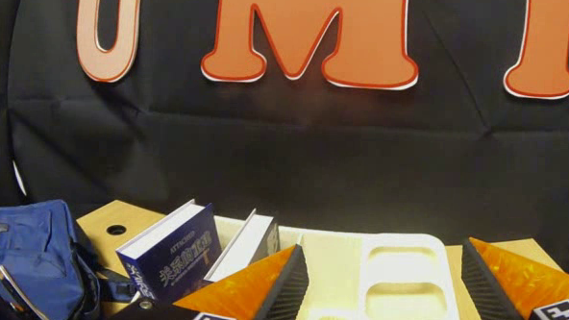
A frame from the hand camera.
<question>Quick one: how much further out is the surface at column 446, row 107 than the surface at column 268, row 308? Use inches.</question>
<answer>Roughly 12.4 inches</answer>
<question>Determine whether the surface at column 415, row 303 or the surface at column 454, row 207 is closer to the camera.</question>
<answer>The surface at column 415, row 303</answer>
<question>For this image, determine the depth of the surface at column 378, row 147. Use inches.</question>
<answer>Roughly 19.0 inches</answer>
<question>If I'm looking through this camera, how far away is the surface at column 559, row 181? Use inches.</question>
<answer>Roughly 16.5 inches</answer>
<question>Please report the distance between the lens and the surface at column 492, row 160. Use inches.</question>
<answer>Roughly 17.3 inches</answer>
